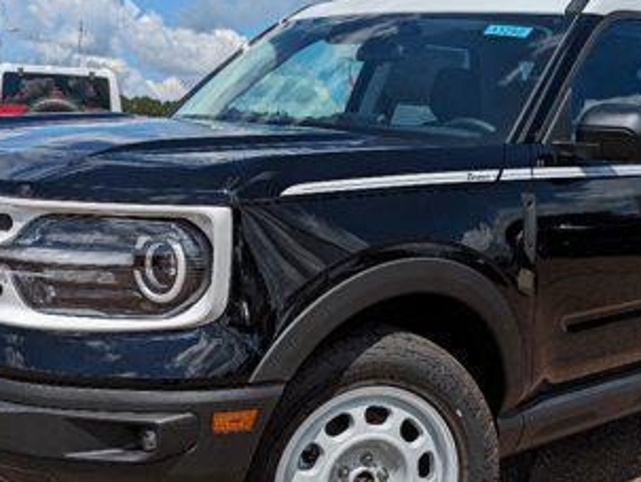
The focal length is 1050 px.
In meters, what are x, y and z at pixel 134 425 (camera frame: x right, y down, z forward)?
(-0.42, 0.42, 2.38)

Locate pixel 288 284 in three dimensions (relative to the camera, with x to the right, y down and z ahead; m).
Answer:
(-0.08, 0.11, 2.55)

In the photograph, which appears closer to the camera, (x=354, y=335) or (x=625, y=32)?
(x=354, y=335)

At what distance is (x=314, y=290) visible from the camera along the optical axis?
8.52 ft

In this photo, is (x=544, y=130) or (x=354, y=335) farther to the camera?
(x=544, y=130)

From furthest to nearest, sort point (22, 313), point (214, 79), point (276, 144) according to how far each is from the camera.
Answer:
point (214, 79) → point (276, 144) → point (22, 313)

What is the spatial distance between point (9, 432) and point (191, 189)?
2.27ft

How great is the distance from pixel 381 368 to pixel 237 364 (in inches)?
18.7

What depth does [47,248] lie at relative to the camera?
2.45 metres

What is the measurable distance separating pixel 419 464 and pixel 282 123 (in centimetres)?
133

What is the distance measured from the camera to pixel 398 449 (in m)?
2.88

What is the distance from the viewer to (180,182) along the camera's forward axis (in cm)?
246

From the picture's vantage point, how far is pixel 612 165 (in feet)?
11.3

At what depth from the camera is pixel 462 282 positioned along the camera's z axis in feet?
9.50

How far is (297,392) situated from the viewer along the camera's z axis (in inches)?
103

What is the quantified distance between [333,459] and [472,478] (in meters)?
0.47

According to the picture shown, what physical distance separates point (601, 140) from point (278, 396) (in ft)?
4.41

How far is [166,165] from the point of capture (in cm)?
252

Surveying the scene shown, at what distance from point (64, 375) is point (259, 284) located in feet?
1.62

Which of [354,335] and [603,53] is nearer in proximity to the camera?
[354,335]

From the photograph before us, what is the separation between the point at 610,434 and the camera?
4.92 m

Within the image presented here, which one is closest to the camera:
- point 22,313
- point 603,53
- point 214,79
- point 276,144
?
point 22,313

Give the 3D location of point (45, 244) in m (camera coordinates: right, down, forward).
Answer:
(-0.64, 0.01, 2.46)
